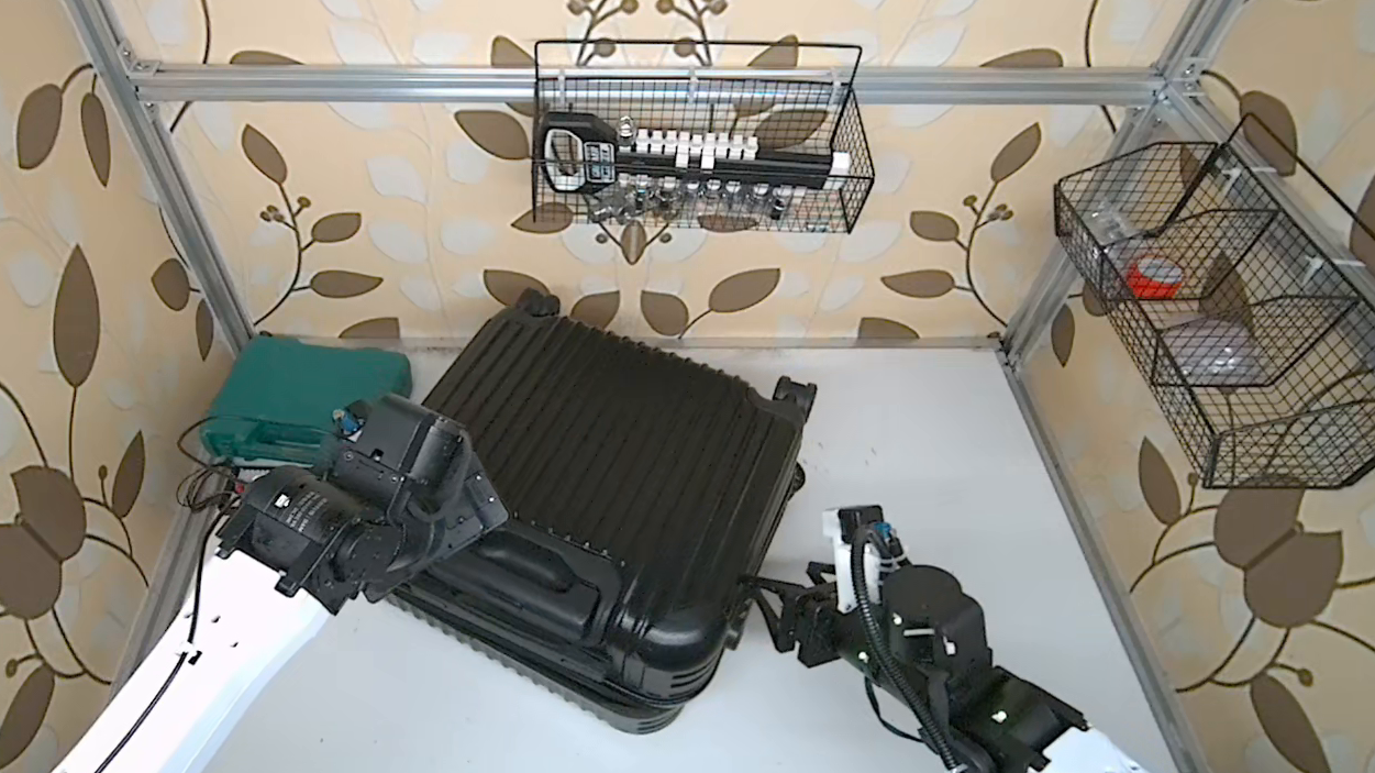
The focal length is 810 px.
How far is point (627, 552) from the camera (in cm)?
76.9
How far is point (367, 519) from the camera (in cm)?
47.9
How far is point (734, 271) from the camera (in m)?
1.185
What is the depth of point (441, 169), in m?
1.040
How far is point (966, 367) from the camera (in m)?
1.226
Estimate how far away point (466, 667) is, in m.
0.897
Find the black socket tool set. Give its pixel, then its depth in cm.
(619, 174), 88.6 cm
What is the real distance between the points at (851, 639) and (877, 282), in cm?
66.2
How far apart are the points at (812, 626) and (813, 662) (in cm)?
4.1
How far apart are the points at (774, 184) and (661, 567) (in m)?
0.438
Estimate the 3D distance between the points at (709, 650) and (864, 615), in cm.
18.8
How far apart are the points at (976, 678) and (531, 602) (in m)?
0.374
